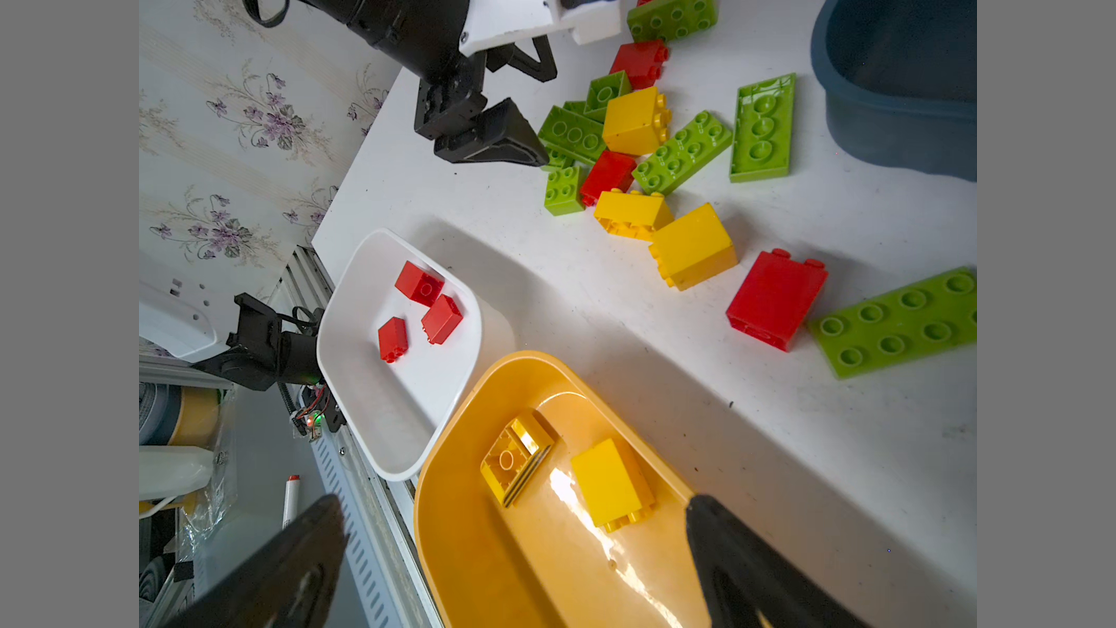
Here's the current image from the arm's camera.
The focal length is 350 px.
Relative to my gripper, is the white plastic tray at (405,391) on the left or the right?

Left.

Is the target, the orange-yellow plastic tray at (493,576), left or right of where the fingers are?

Left.

